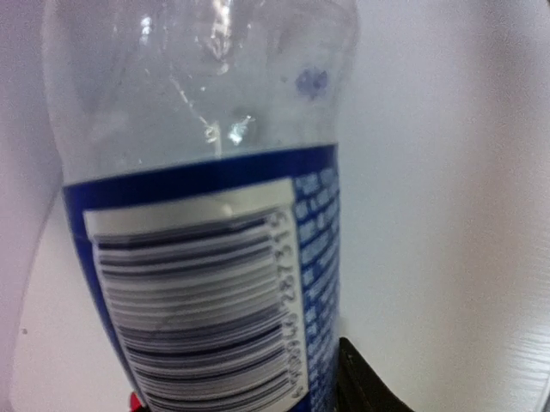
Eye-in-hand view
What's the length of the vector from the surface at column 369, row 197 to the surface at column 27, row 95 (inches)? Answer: ~22.5 in.
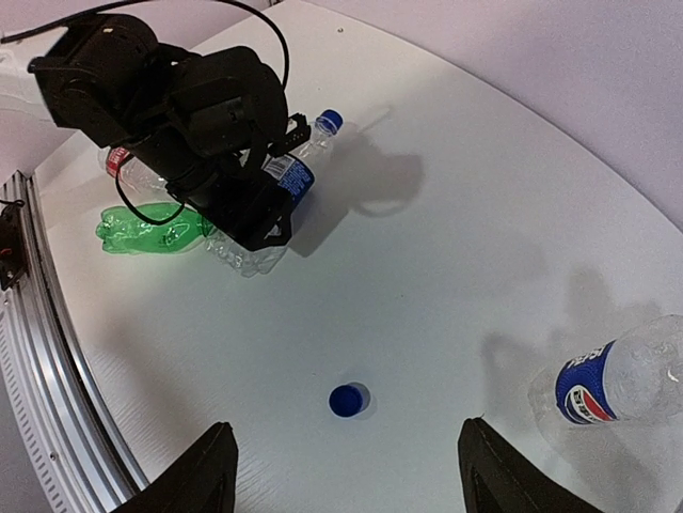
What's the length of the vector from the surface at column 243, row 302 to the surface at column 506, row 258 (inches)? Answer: ~11.4 in.
